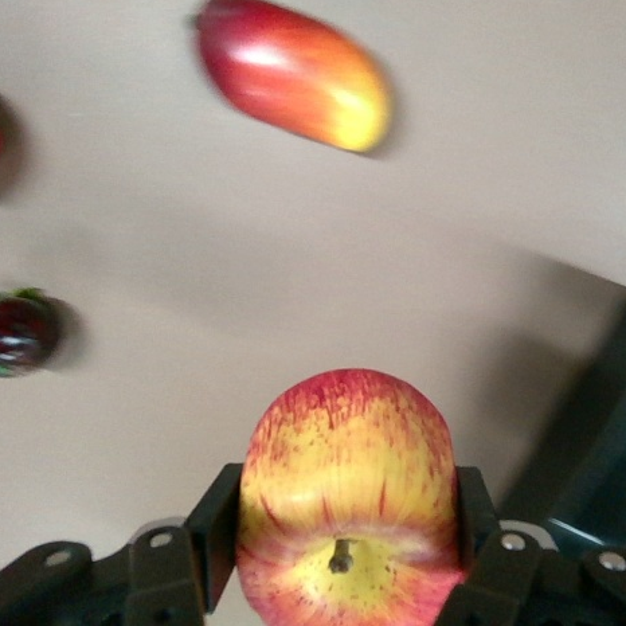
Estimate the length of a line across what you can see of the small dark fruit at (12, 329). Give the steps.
Actual size ≈ 6.0 cm
Endpoints: (12, 293), (12, 376)
Size in the image = 376 - 293 = 83 px
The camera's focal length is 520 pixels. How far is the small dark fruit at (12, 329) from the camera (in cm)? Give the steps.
Distance = focal length * actual size / size in the image = 520 * 6.0 / 83 = 37.6 cm
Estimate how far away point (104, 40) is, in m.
0.340
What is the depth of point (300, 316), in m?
0.375
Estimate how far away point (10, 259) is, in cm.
39.2
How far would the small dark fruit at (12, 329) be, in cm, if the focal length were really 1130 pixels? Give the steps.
Distance = focal length * actual size / size in the image = 1130 * 6.0 / 83 = 81.7 cm
